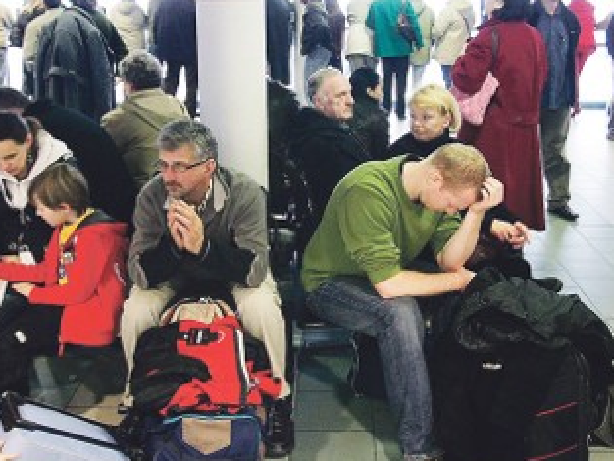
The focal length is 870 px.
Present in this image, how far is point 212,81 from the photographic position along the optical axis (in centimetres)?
400

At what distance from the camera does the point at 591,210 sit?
6.61m

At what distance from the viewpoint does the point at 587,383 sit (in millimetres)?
3039

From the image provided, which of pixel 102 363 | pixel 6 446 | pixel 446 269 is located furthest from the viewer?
pixel 102 363

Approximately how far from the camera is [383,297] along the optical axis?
3211 mm

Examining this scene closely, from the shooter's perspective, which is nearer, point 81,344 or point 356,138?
point 81,344

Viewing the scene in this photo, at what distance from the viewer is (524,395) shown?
2.97 metres

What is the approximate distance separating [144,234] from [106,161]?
29.0 inches

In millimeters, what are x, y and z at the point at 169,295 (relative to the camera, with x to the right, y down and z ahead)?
(-535, 252, 3443)

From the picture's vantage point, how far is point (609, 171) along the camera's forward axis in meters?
7.98

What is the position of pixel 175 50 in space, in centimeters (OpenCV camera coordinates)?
(-126, -173, 836)

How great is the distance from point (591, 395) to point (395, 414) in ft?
2.37

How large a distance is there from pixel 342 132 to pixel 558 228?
262cm

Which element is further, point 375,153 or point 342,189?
point 375,153

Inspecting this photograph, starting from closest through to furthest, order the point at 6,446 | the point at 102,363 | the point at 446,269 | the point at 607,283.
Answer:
1. the point at 6,446
2. the point at 446,269
3. the point at 102,363
4. the point at 607,283

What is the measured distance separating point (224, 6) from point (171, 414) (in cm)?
182

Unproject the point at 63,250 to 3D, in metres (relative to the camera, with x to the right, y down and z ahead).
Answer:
(-0.95, 0.08, 3.46)

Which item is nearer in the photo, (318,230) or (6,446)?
(6,446)

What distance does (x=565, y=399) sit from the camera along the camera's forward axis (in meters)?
2.97

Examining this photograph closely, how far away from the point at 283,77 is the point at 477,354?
5.73 m

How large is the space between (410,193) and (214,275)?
0.80m

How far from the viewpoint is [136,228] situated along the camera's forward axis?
3.39 metres

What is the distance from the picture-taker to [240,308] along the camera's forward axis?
337cm
